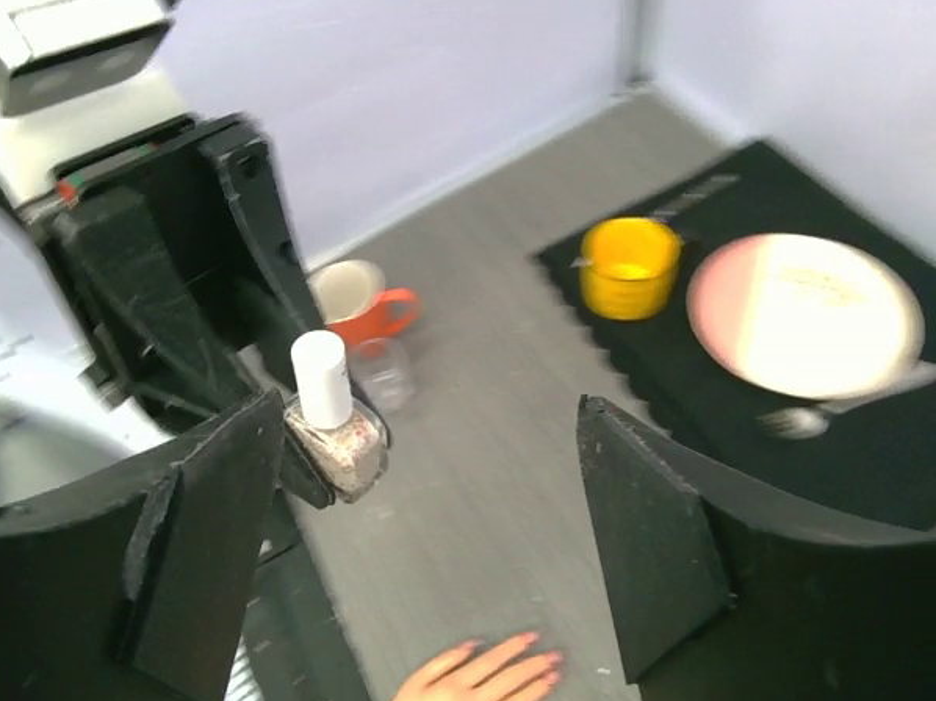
How far left/right must the TCP travel to sit in line with the white cap? Report lengths in centimeters. Format: JSON Count right as positive. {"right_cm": -3.2}
Side of the small bottle with respect to the end effector: left or right? Format: JSON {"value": "left"}
Measured only along the gripper's pointing direction, how far away from the fingertips is the white cap? Report lengths in centimeters. Format: JSON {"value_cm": 2.9}
How deep is the small bottle relative to the fingertips, in the gripper's pointing direction? Report lengths in centimeters. Format: JSON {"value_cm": 2.0}
